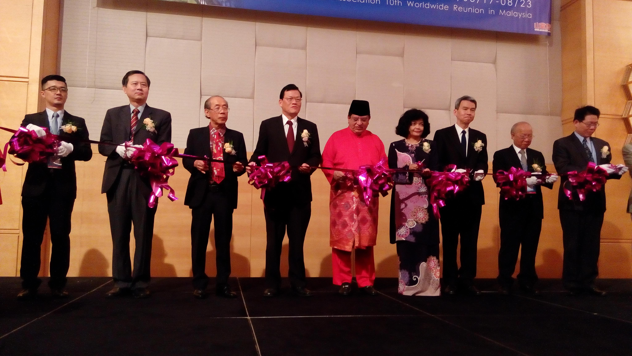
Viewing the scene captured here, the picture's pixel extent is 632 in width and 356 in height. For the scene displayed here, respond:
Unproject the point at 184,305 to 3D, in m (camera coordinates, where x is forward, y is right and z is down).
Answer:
(3.08, -0.84, 0.82)

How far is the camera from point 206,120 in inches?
211

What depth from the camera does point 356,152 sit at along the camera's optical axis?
3771 mm

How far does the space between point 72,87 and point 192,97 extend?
1.23m

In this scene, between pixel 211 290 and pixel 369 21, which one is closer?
pixel 211 290

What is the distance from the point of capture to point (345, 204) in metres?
3.71

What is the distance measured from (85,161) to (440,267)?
3.99m

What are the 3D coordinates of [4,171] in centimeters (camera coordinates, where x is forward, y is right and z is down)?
(362, -235, -5)

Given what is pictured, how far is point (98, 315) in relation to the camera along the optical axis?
106 inches

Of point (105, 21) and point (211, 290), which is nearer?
point (211, 290)

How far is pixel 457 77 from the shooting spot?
5.87m

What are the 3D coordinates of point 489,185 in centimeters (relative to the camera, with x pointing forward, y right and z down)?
(554, 200, 9)

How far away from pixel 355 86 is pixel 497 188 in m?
2.03

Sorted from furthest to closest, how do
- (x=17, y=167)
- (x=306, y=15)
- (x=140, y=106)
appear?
(x=306, y=15)
(x=17, y=167)
(x=140, y=106)

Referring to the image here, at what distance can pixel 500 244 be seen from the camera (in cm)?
507

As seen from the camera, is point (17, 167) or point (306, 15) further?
point (306, 15)

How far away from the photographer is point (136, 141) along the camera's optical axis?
11.3ft

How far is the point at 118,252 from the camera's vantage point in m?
3.37

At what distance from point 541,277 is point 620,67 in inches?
107

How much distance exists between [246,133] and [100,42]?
1.81 metres

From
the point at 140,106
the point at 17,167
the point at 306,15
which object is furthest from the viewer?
the point at 306,15

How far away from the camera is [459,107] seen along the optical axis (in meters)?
4.01

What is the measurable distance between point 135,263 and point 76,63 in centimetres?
281
